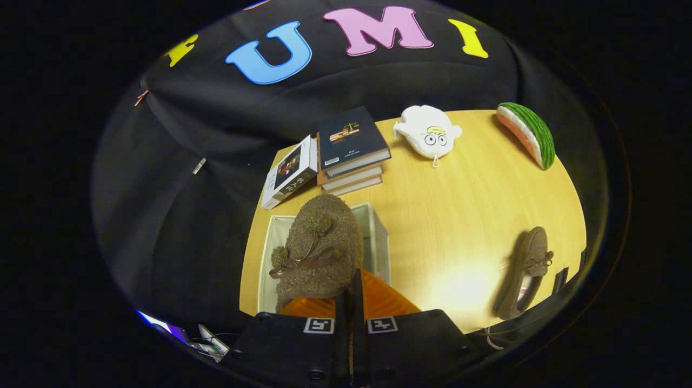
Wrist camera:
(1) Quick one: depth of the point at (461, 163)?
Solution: Around 41.6cm.
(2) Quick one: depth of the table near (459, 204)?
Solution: Around 36.2cm.
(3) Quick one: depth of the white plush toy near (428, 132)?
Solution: Around 40.0cm.
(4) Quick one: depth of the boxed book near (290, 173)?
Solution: Around 50.3cm.
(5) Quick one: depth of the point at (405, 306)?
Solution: Around 8.1cm.
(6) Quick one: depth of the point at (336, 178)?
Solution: Around 44.2cm.
